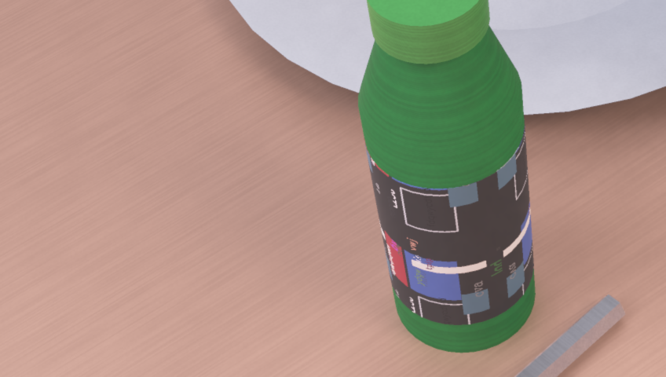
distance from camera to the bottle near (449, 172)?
It's about 15.6 inches away.
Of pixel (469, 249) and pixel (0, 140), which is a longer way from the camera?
Pixel (0, 140) lies farther out.
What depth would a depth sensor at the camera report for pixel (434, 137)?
It's about 15.3 inches away.
